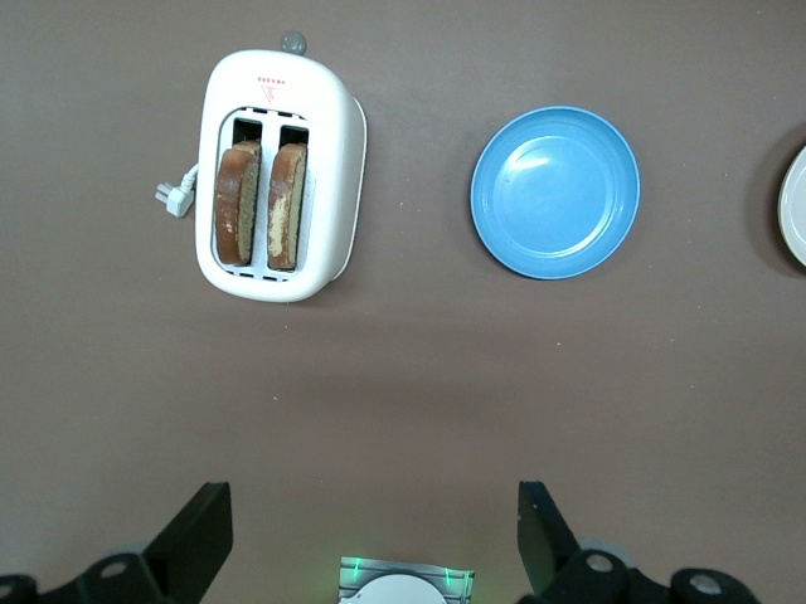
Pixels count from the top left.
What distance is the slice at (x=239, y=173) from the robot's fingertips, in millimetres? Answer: About 308 millimetres.
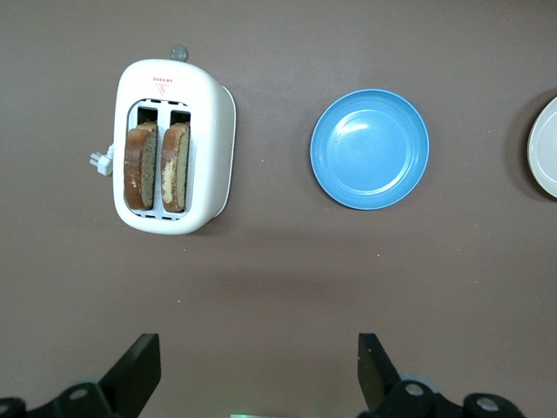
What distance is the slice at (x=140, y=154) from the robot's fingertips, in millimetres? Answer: About 292 millimetres.
